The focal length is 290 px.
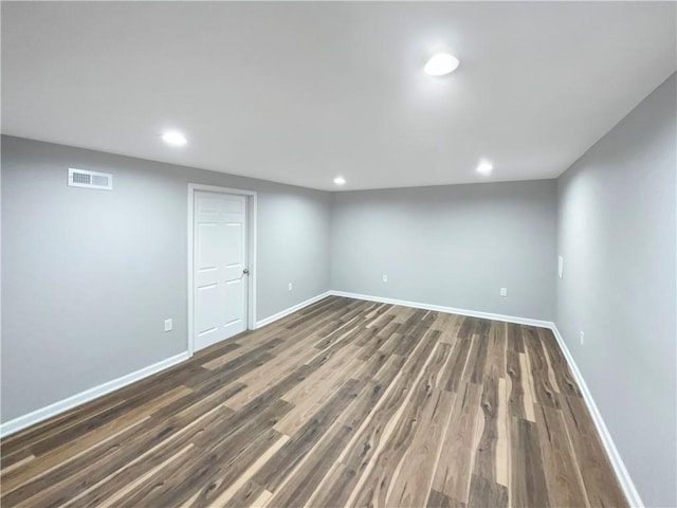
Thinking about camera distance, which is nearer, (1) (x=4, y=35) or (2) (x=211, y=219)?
(1) (x=4, y=35)

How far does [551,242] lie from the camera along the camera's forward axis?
4.36 m

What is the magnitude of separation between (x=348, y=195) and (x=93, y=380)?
4.89 metres

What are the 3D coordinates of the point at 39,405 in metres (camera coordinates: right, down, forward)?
(-2.48, 1.26, 2.37)

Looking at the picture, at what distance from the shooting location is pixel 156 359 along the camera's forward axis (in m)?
3.18

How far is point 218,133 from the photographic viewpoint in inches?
87.2

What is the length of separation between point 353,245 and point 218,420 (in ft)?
14.0

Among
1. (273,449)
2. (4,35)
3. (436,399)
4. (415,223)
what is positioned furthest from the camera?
(415,223)

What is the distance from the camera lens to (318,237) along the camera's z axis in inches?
234

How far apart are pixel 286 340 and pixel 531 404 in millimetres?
2863

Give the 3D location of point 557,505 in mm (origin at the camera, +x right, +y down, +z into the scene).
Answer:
(1251, 1431, 1629)

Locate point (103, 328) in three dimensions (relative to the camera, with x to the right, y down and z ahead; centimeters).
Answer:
(-225, 71, 273)

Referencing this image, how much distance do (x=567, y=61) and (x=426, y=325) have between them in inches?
153

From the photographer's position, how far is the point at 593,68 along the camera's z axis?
1.28 meters

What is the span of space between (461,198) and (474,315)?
81.0 inches

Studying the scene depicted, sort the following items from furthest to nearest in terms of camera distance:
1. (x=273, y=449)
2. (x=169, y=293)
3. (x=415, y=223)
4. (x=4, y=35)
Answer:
1. (x=415, y=223)
2. (x=169, y=293)
3. (x=273, y=449)
4. (x=4, y=35)

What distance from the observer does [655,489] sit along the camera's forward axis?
1.42 metres

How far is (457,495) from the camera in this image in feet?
5.59

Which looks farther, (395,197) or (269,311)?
(395,197)

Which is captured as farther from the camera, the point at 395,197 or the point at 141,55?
the point at 395,197

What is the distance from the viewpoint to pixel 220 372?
316cm

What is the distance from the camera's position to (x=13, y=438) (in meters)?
2.17

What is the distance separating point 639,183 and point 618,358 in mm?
1157
